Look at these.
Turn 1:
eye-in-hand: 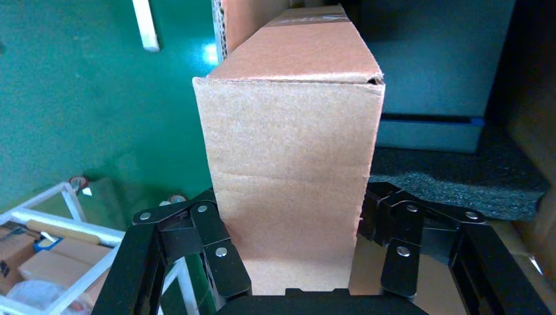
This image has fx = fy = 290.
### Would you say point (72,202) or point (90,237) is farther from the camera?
point (72,202)

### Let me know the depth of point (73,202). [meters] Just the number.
1.67

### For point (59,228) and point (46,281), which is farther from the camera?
point (59,228)

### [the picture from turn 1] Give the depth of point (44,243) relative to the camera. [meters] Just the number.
1.20

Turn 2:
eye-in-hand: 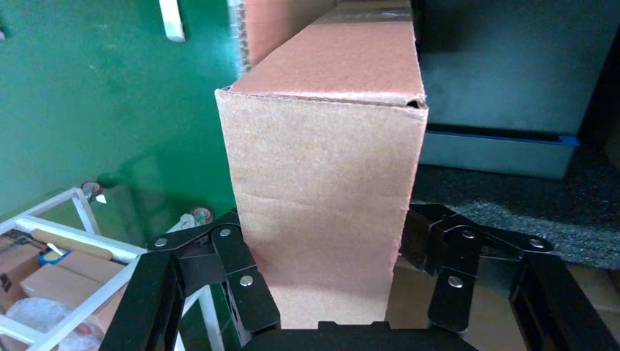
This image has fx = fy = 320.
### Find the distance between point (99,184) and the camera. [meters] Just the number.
1.70

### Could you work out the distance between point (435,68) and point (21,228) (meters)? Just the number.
1.65

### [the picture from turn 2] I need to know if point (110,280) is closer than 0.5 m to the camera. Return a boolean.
false

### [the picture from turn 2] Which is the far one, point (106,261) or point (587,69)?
point (106,261)

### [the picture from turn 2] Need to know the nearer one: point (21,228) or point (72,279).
point (72,279)

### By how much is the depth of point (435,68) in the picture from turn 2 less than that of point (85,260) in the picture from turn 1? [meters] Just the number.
0.72

